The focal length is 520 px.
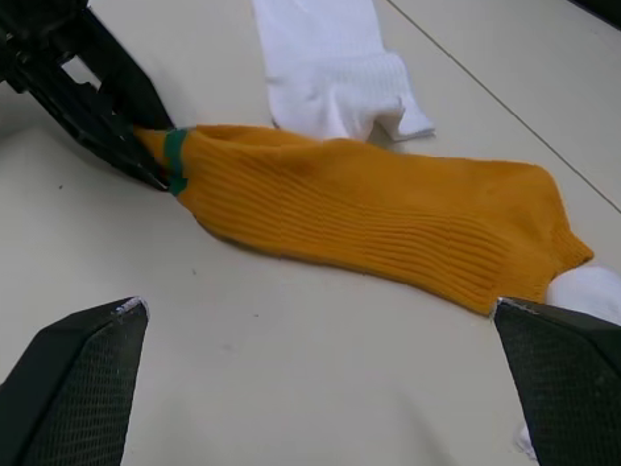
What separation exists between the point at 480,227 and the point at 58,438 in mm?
195

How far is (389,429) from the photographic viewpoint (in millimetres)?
172

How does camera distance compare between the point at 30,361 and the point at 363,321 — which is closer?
the point at 30,361

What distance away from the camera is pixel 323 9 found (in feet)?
1.113

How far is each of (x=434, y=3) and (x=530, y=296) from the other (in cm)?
27.6

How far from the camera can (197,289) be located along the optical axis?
19.1cm

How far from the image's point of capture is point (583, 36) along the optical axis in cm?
42.2

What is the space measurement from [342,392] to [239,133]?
0.124 metres

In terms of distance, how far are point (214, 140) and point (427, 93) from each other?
0.153 metres

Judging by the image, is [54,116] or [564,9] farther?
[564,9]

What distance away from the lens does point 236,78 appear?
0.282m

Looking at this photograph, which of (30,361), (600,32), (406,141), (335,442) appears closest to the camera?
(30,361)

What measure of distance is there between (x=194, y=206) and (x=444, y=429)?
5.08 inches

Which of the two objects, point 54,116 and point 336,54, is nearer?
point 54,116

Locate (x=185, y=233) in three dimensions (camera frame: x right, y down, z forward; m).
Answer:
(-0.051, 0.000, 0.206)

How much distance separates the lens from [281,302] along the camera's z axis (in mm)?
195

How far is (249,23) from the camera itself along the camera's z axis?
0.325m

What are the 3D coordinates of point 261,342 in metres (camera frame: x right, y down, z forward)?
(-0.018, 0.039, 0.182)

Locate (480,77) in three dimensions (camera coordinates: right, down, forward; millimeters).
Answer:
(109, -100, 342)

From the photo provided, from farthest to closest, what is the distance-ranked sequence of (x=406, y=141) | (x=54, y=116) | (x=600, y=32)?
(x=600, y=32), (x=406, y=141), (x=54, y=116)

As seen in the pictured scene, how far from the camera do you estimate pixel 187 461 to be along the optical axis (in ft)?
0.462

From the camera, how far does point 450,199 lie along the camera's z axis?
0.772 feet

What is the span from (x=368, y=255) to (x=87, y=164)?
126mm
